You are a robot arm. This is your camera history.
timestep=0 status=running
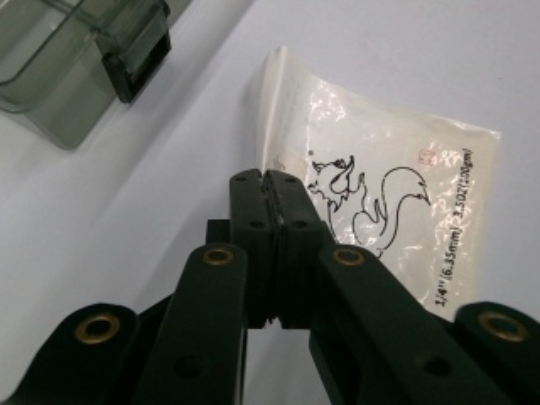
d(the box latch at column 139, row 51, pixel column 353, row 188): 7.9 centimeters.
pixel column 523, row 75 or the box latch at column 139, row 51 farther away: Pixel column 523, row 75.
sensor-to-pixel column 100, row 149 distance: 11.7 centimeters.
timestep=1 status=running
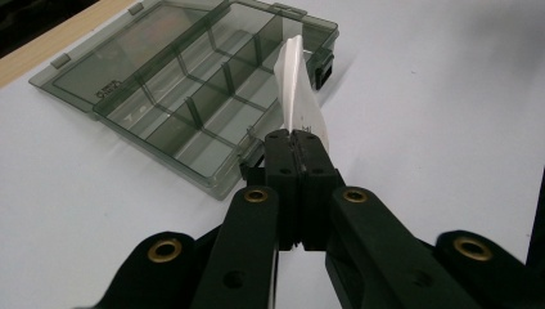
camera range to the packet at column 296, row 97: 12.5 centimeters.
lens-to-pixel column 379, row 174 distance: 22.0 centimeters.
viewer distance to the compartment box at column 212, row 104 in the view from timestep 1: 25.6 centimeters.
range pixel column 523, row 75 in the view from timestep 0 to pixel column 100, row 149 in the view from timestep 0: 15.8 centimeters.
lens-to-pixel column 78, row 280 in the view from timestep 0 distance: 10.5 centimeters.
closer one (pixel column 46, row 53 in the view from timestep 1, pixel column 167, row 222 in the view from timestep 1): Pixel column 167, row 222 in the view from timestep 1.
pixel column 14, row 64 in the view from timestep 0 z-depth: 12.4 centimeters.
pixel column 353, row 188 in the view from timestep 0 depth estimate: 12.2 centimeters.
